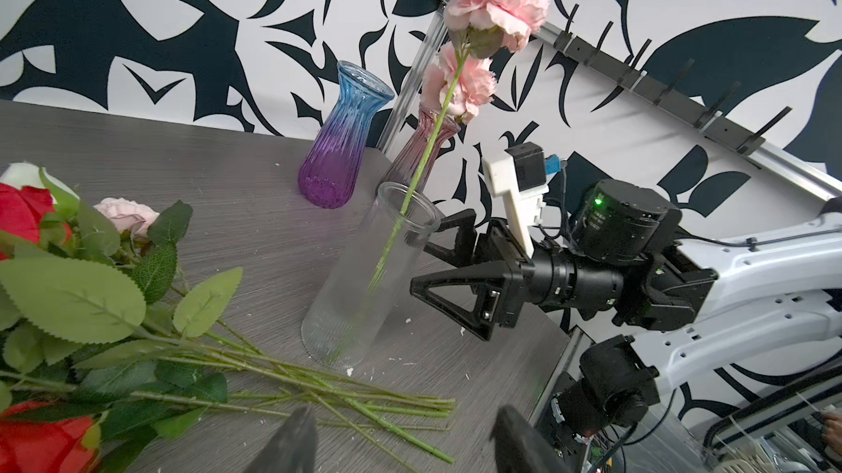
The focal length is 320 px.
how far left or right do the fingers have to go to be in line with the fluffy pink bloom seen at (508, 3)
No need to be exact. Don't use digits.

right: eight centimetres

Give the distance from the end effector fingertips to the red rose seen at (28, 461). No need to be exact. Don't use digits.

twenty-three centimetres

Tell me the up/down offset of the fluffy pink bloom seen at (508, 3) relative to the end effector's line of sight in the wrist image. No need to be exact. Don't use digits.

up: thirteen centimetres

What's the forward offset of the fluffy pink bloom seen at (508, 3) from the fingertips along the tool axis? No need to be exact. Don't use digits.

twenty centimetres

